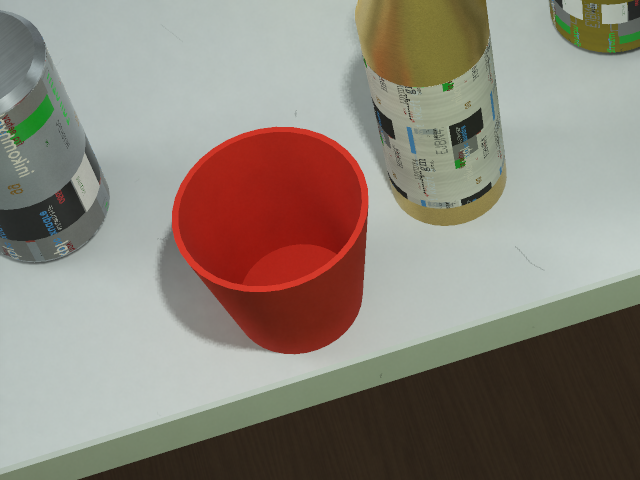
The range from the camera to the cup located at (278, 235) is 852mm.
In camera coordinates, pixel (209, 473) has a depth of 1545mm.
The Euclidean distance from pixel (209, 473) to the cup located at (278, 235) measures 727mm.
